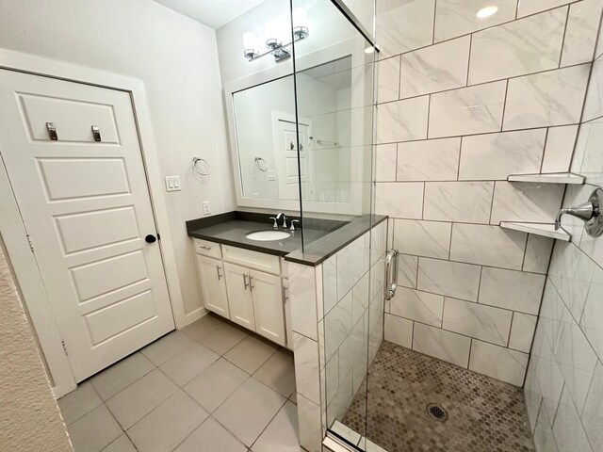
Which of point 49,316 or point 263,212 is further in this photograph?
point 263,212

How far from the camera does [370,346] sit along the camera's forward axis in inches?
62.7

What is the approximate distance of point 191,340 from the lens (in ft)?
6.51

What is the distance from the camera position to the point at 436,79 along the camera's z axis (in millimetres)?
1291

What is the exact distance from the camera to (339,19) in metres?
1.19

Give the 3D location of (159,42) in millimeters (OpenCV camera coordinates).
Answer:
(-1077, -1391, 1800)

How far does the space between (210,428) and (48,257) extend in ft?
4.55

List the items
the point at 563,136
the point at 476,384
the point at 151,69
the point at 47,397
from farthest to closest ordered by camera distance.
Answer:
the point at 151,69 → the point at 476,384 → the point at 563,136 → the point at 47,397

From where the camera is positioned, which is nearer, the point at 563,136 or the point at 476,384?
the point at 563,136

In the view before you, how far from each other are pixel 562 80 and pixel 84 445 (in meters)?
2.90

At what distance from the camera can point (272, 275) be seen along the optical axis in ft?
5.31

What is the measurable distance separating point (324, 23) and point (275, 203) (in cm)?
130

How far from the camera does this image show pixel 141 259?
1843mm

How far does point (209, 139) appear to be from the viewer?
2189 mm

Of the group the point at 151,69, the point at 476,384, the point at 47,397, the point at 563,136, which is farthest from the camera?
the point at 151,69

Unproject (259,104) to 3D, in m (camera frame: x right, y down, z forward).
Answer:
(-0.37, -1.05, 2.06)

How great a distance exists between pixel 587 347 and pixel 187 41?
2913 mm

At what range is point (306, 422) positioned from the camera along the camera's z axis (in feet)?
3.78

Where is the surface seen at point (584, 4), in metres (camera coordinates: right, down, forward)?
(1.14, -0.89, 0.95)

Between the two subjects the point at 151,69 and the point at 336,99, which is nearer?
the point at 336,99

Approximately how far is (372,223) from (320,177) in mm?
426

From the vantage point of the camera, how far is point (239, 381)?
5.17 ft

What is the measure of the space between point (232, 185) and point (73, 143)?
46.9 inches
